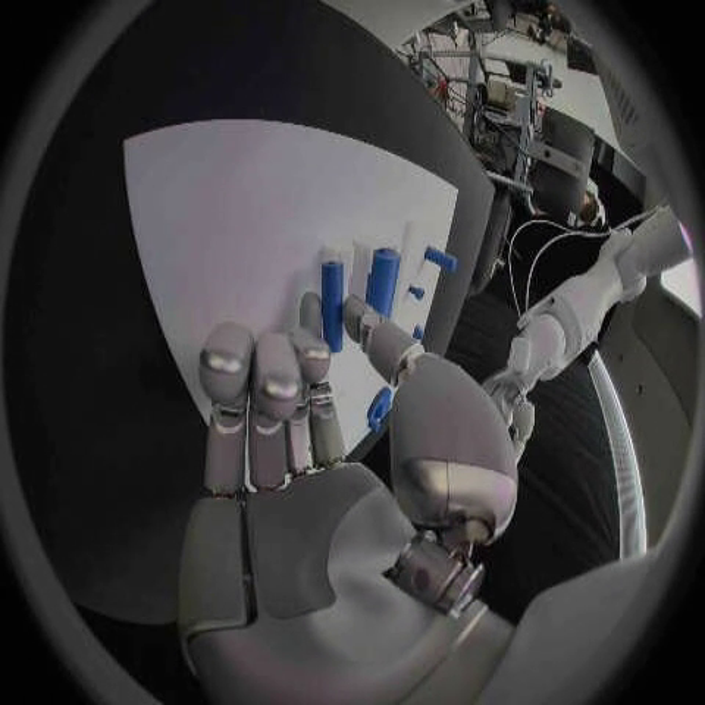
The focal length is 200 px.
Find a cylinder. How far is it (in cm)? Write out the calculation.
Position in the image: (382, 281)
Edges: (369, 279), (395, 284)
Apparent span = √((395 - 369)² + (284 - 279)²) = 26 px
Real span ≈ 2.2 cm
Depth = focal length × real span / apparent span = 200 × 2.2 / 26 = 16.9 cm
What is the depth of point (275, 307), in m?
0.13
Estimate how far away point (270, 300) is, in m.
0.12
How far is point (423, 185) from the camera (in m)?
0.18
